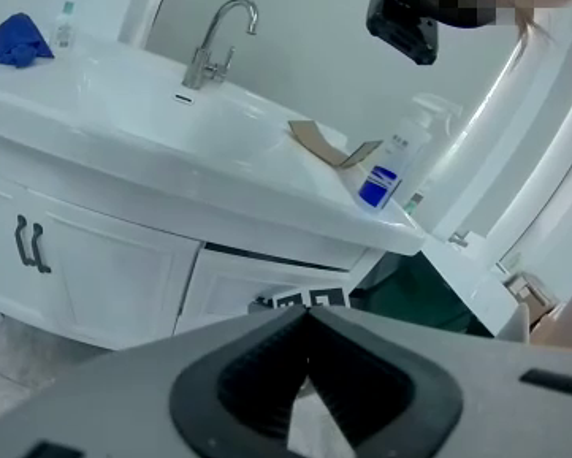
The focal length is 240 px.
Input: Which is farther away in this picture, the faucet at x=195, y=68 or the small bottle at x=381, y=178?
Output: faucet
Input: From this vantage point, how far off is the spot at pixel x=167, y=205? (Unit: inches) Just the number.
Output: 12.7
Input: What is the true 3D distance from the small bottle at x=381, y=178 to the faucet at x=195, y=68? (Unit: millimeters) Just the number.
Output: 529
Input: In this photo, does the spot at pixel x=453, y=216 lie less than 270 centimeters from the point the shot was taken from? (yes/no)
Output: yes
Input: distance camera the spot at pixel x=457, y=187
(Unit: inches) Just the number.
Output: 44.5
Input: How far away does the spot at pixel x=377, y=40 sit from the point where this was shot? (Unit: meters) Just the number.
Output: 0.713
